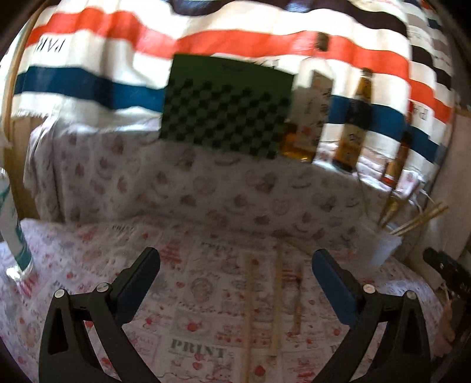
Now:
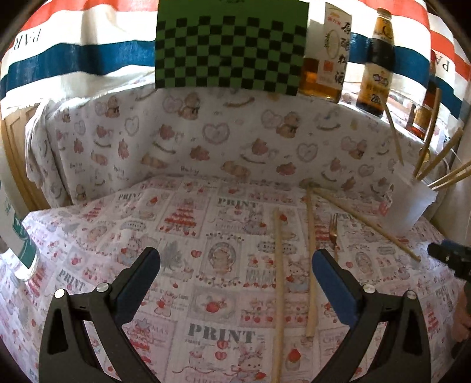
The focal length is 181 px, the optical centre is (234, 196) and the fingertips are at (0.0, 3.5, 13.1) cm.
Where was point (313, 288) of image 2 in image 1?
[277, 318]
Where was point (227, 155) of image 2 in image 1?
[212, 206]
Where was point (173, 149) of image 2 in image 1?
[166, 194]
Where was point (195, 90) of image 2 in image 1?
[191, 147]
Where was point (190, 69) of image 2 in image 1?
[190, 127]
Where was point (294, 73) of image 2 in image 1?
[275, 140]
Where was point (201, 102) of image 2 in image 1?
[195, 157]
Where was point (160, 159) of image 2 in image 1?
[154, 201]
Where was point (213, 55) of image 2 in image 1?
[211, 118]
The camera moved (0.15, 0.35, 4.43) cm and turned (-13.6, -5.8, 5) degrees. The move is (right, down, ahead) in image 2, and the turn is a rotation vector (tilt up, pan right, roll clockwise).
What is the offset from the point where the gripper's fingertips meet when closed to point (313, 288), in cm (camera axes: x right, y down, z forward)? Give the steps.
Same point in image 1: (277, 318)
Lens distortion: too large to triangulate
Depth by eye ≈ 14.8 cm
Right of the camera ≈ 7.7 cm
Down from the camera ≈ 8.9 cm
From the fingertips = (right, down, depth) - fingertips = (7.7, 8.9, 14.8) - (0.0, 3.5, 13.1) = (7.7, 5.4, 1.7) cm
Is that point where the fingertips would close? no
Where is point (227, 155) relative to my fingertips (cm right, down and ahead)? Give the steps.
Same point in image 1: (212, 206)
Lens distortion: small
Without the rotation = (212, 206) rotated by (13.6, 5.8, -5) degrees = (229, 164)
Parallax in y = 164 - 155 = 9 px, too small to triangulate
Depth by eye ≈ 25.3 cm
Right of the camera = (x - centre x) × depth / focal length = (227 - 234) × 25.3 / 181 = -1.0 cm
Down from the camera = (y - centre y) × depth / focal length = (155 - 196) × 25.3 / 181 = -5.7 cm
From the fingertips = (right, down, depth) - fingertips = (-1.0, -5.7, 25.3) - (0.0, 3.5, 13.1) = (-1.0, -9.2, 12.2) cm
Is that point where the fingertips would close? no
